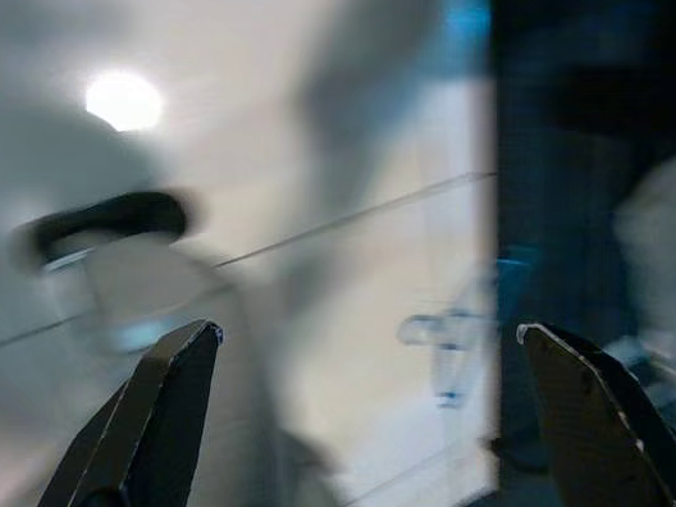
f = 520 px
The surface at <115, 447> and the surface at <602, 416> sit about three inches from each other.
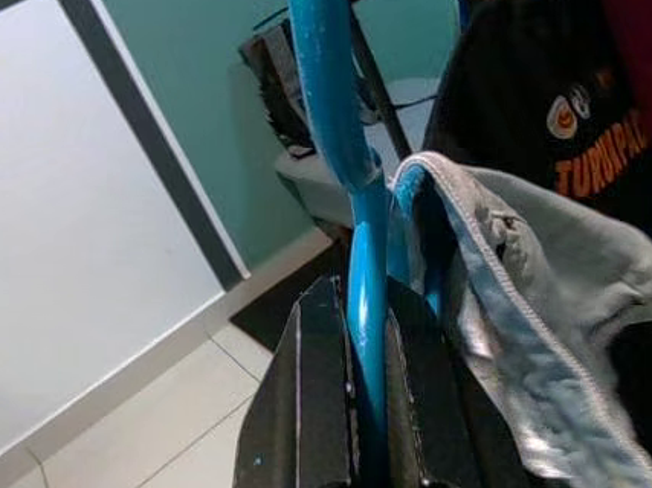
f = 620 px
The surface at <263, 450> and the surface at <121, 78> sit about fifty-seven inches from each other.
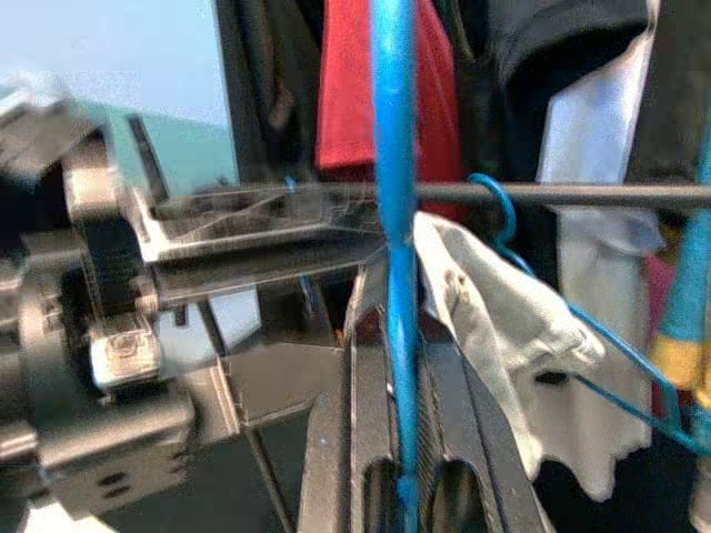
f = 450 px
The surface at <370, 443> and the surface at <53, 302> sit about three inches from each other.
